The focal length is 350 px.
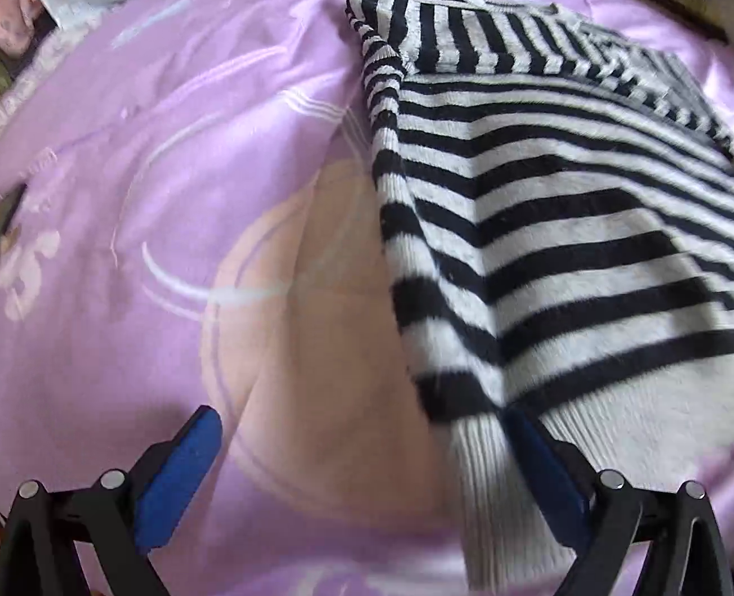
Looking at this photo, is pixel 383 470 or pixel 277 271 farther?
pixel 277 271

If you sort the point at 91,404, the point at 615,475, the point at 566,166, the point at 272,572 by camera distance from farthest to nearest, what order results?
the point at 566,166 → the point at 91,404 → the point at 272,572 → the point at 615,475

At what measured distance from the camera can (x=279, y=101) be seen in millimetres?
175

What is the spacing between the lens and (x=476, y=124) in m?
0.167

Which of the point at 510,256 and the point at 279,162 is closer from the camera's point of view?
the point at 510,256

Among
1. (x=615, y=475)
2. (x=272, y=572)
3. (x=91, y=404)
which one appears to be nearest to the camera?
(x=615, y=475)

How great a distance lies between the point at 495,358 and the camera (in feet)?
0.385

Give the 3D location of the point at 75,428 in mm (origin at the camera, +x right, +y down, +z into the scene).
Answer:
(-137, 60, 110)

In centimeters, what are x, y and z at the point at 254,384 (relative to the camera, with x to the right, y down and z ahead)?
(-4.2, 3.2, 12.1)

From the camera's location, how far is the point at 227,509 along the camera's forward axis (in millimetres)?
102

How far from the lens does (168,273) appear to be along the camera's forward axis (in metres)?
0.138

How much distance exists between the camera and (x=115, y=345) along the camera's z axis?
12.5 cm

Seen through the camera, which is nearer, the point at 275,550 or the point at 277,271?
the point at 275,550

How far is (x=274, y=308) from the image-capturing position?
0.439 ft

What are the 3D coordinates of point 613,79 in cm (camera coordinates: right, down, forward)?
(20.6, -18.4, 18.9)

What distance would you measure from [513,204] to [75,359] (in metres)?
0.222

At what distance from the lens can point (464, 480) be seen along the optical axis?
8.4cm

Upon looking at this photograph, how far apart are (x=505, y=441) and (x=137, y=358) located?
0.471 feet

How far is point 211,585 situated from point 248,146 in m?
0.204

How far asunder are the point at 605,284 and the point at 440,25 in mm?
251

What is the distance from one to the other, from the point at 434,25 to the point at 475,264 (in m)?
0.235

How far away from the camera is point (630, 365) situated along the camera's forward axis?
0.102m

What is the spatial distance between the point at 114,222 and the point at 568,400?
0.754ft
